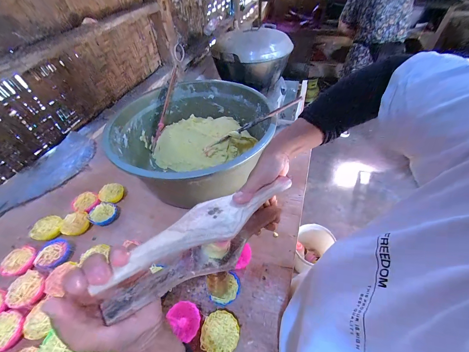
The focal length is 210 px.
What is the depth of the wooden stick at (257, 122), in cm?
53.0
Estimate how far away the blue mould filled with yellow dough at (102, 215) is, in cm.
53.4
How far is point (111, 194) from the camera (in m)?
0.562
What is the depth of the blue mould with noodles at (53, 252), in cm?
46.4
